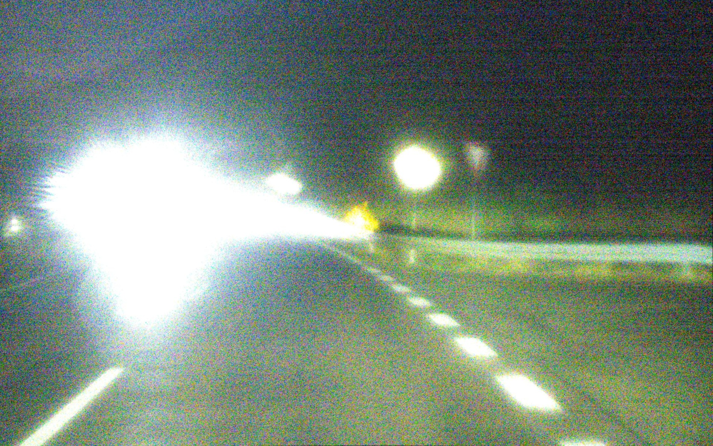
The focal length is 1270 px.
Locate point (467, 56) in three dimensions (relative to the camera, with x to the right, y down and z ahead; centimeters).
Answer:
(326, -460, 3647)

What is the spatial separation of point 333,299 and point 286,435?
28.6 m

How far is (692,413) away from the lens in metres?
9.18

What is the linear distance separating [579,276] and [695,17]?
32.2 ft

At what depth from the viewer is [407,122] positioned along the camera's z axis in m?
36.7

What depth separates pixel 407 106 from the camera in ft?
121

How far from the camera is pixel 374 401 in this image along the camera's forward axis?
954cm

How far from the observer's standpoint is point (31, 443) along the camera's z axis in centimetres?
801

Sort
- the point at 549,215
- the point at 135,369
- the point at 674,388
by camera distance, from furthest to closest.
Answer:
1. the point at 549,215
2. the point at 135,369
3. the point at 674,388

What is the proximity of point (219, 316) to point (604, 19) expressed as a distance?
19164 mm

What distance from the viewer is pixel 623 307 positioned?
18.4 meters

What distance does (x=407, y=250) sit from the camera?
36.8 m

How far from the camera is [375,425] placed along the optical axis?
28.6 ft

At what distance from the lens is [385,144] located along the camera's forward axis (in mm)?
36760

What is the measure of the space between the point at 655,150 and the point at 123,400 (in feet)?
83.2

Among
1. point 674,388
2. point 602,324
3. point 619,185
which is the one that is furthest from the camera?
point 619,185

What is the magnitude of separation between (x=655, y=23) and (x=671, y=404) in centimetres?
2622

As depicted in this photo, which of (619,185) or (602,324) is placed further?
(619,185)

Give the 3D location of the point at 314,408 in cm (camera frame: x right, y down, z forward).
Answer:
(-29, 141, 948)

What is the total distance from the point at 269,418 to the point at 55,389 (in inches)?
91.9

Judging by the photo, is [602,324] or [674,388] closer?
[674,388]

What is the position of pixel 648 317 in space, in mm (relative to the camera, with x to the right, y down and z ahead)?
(3883, 1300, 16807)

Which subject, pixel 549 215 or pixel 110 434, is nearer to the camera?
pixel 110 434
